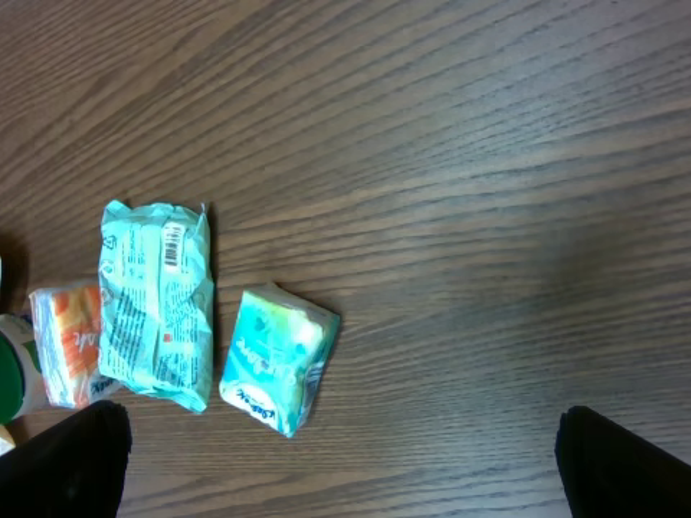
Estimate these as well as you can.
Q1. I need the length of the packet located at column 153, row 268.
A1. 12.1 centimeters

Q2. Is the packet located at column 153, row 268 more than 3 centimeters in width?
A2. Yes

